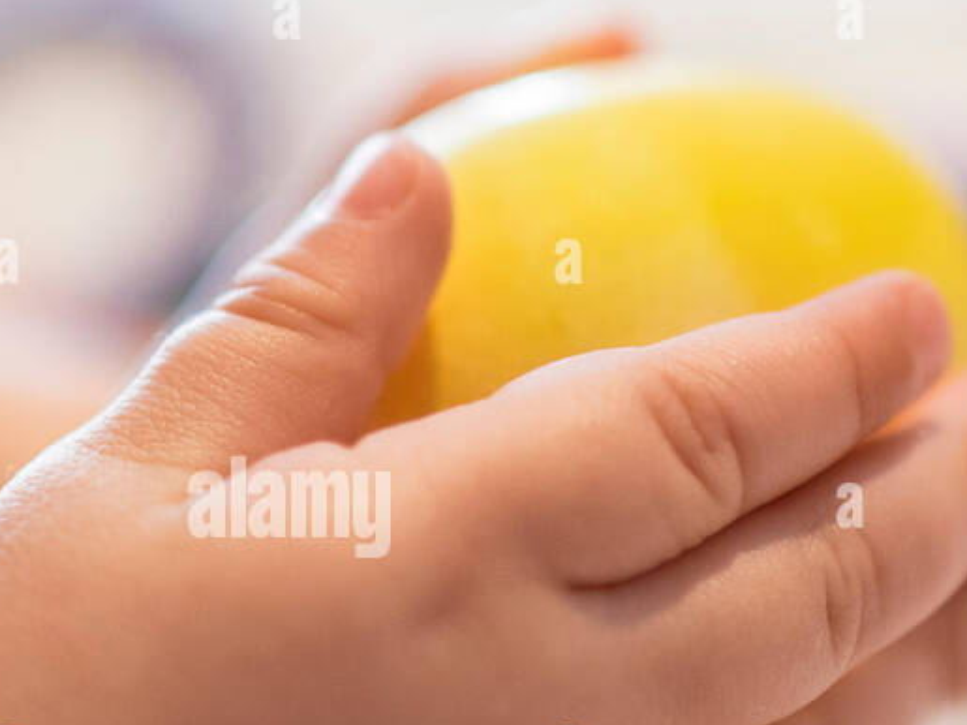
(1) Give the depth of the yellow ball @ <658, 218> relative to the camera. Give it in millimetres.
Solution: Estimated at 308 mm.
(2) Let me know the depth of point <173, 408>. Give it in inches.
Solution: The camera is 11.5 in from point <173, 408>.
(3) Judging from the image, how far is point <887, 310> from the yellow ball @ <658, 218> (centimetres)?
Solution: 2.3 cm or so.
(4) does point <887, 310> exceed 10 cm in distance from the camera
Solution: yes
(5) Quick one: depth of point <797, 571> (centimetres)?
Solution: The camera is 29.8 cm from point <797, 571>.
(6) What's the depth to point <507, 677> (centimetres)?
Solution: Looks like 28.5 cm.
